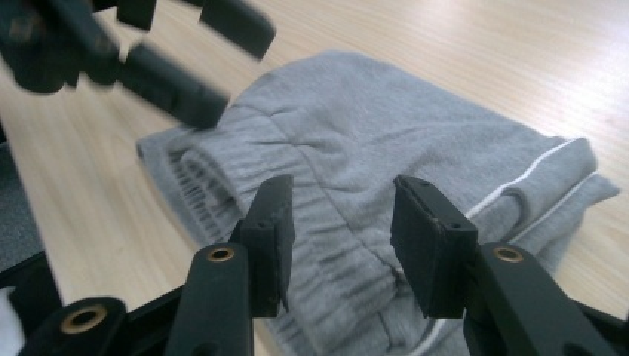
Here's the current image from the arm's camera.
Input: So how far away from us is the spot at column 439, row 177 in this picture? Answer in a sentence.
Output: In this image, the depth of the spot at column 439, row 177 is roughly 18.7cm.
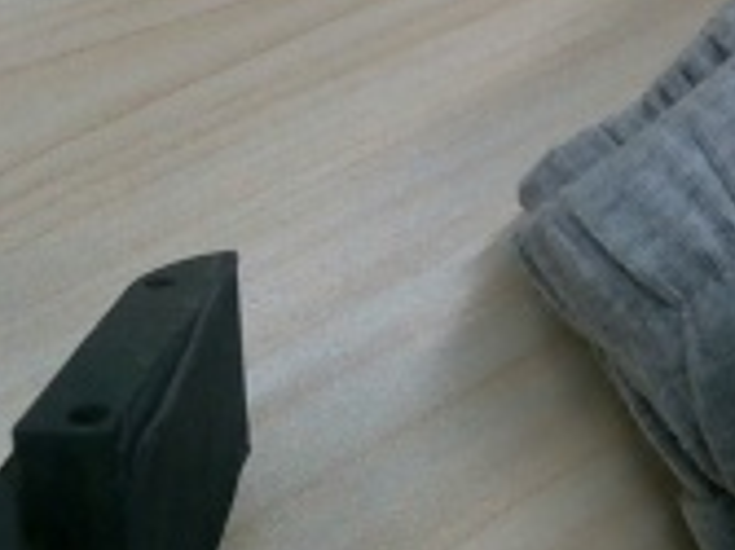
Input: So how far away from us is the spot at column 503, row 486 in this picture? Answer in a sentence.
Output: In this image, the depth of the spot at column 503, row 486 is roughly 14.0cm.
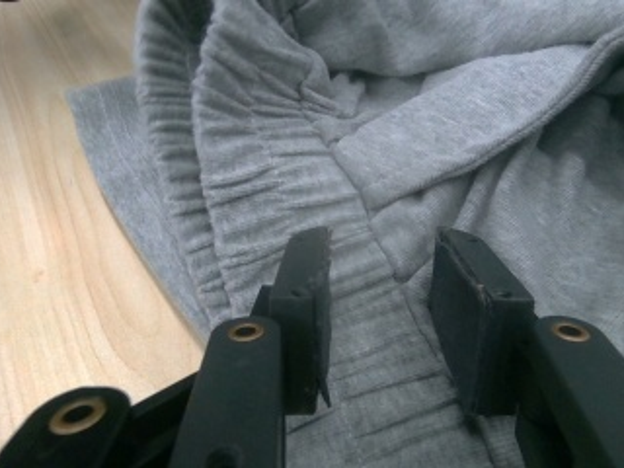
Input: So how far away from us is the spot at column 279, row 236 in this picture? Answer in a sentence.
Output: In this image, the depth of the spot at column 279, row 236 is roughly 12.9cm.
